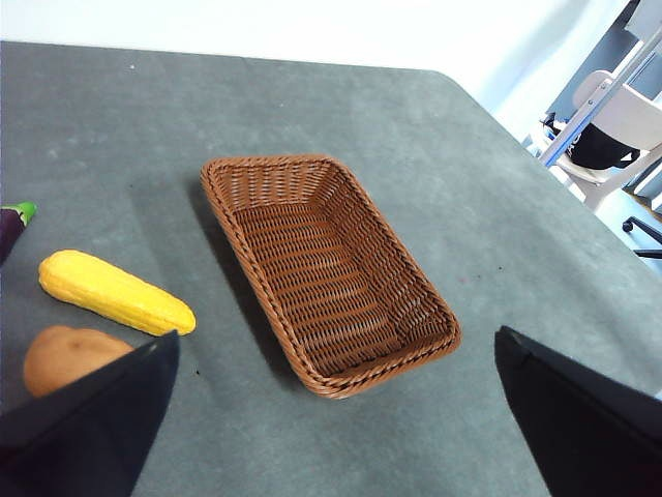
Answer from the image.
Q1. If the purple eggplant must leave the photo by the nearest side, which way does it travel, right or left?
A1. Left.

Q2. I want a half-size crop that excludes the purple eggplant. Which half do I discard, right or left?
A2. Left.

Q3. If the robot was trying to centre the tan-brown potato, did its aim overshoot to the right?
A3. Yes.

